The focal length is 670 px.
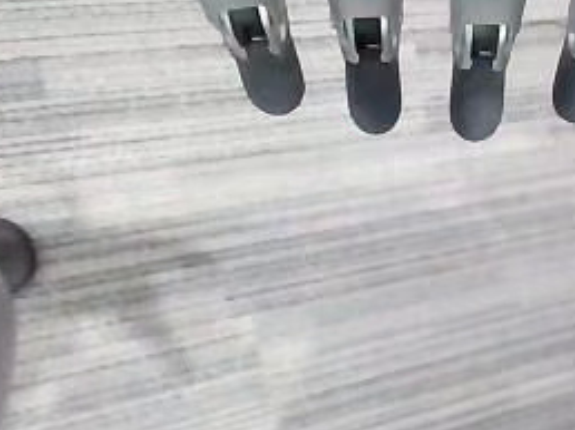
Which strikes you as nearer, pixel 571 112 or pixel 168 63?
pixel 571 112

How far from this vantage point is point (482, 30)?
0.141m

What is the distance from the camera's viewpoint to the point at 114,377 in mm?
596

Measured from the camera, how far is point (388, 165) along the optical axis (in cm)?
64.8

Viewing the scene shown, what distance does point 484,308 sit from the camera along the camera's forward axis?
2.120 feet

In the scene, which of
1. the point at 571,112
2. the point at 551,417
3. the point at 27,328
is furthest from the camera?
the point at 551,417

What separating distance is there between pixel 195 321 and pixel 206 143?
15.3 centimetres

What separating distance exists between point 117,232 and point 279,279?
136 mm

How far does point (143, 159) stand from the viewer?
61.4 cm

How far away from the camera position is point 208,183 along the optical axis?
62.1cm

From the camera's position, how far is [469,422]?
0.629 metres

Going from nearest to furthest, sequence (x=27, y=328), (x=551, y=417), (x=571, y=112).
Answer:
(x=571, y=112) → (x=27, y=328) → (x=551, y=417)

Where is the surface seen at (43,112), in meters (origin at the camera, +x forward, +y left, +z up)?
(0.605, 0.183, 0.077)

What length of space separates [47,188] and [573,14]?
52.7cm

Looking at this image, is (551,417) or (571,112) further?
(551,417)

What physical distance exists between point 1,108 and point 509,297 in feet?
1.521

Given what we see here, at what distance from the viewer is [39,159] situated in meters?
0.603

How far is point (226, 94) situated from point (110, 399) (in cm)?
27.4

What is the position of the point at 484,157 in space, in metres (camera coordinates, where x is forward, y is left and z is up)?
(0.661, -0.195, 0.060)

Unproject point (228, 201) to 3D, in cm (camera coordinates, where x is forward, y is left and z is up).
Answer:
(62.3, 4.8, 1.1)

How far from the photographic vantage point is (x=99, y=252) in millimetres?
604

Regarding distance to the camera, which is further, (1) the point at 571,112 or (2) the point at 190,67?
(2) the point at 190,67

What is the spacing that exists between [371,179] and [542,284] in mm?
207
